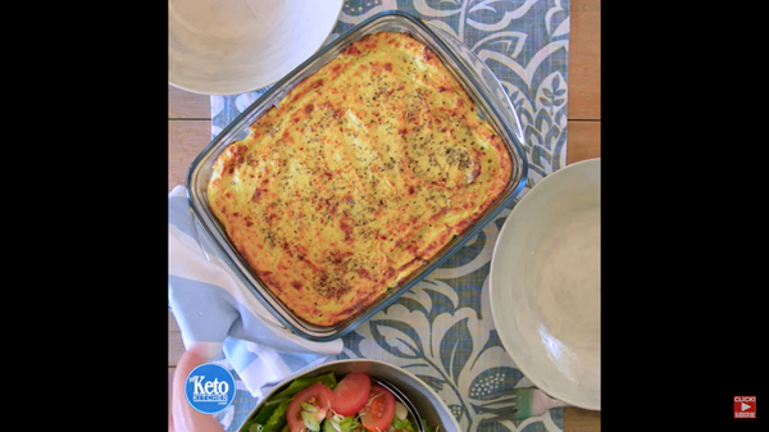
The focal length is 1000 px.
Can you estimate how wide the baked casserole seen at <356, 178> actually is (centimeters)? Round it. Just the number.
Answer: 22
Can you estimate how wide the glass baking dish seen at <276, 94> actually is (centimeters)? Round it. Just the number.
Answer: 25
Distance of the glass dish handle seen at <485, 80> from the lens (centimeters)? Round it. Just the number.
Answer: 104
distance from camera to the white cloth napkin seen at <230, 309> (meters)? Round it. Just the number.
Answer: 1.03
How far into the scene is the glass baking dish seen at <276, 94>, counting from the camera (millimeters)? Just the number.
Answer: 1028
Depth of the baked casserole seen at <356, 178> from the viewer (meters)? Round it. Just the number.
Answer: 1.04
